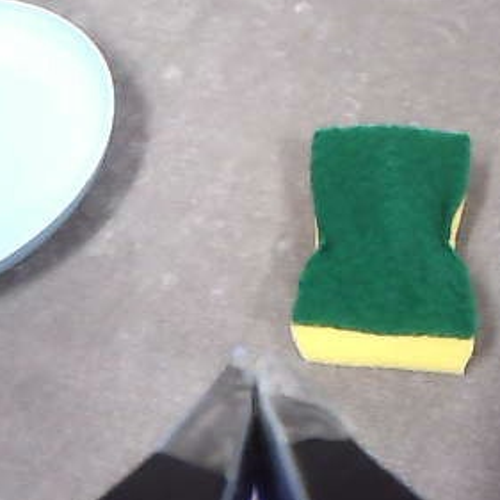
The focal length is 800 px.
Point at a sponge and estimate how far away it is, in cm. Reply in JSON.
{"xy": [387, 299], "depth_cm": 29.6}
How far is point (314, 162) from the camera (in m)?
0.342
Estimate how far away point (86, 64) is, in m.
0.409
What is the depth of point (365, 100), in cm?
40.4
